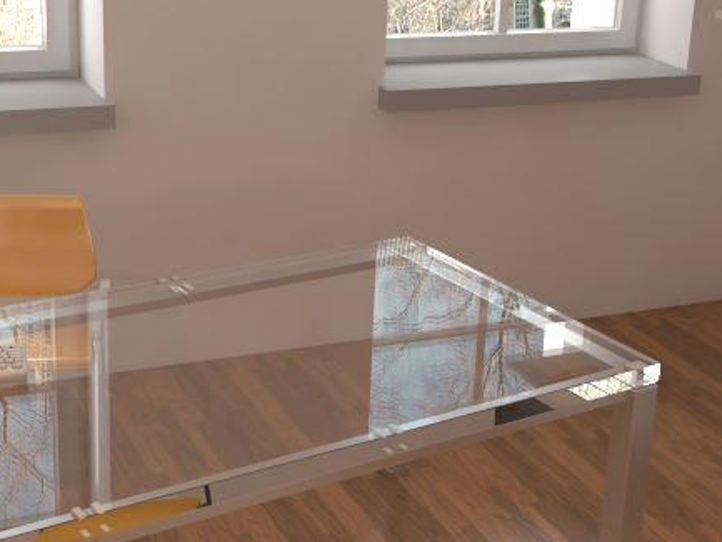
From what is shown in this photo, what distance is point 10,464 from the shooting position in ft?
9.86

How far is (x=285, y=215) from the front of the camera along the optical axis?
5.24 metres

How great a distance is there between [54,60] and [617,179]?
7.18 ft

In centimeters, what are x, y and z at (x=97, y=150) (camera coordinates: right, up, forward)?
(-86, 39, 490)

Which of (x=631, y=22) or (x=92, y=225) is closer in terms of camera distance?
(x=92, y=225)

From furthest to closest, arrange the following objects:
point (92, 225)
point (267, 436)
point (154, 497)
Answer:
point (92, 225), point (267, 436), point (154, 497)

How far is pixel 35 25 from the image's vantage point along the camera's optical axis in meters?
6.79

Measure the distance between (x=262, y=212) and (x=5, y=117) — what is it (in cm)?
97

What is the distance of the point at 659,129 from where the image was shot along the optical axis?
5764 millimetres

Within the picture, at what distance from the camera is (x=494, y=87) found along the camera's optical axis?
5.31m

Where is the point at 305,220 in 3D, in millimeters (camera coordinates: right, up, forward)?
(-193, 179, 5282)

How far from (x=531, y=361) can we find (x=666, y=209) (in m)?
2.50

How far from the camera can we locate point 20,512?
283 cm

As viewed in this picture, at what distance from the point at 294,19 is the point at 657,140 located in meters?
1.63

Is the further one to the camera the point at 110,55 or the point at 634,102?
the point at 634,102

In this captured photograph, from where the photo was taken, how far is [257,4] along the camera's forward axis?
494 centimetres

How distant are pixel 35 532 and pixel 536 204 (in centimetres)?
323

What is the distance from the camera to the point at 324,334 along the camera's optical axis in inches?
146

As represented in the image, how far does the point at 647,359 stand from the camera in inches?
143

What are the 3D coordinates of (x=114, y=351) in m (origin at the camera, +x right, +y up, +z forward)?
(-0.58, -0.19, 3.56)

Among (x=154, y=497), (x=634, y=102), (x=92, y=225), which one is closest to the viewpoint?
(x=154, y=497)

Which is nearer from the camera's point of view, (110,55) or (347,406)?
(347,406)

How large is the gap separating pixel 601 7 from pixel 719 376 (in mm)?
1752
